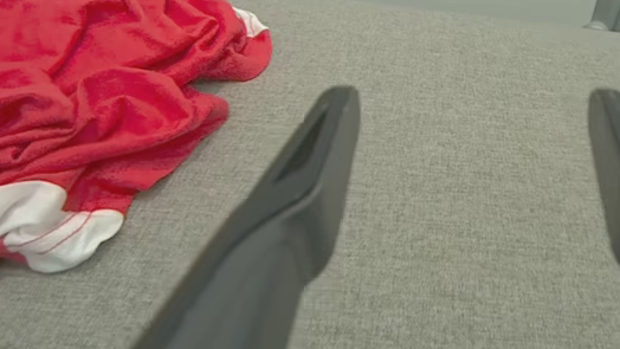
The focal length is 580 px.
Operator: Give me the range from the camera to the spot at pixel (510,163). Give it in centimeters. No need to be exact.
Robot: about 27cm
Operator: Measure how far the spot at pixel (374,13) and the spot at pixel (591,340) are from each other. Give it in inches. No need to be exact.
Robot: about 11in
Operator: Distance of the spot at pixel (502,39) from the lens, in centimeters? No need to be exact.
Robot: about 38cm
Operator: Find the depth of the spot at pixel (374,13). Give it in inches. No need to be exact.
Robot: about 16in
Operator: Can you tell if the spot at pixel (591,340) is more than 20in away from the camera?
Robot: no
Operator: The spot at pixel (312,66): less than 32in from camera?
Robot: yes
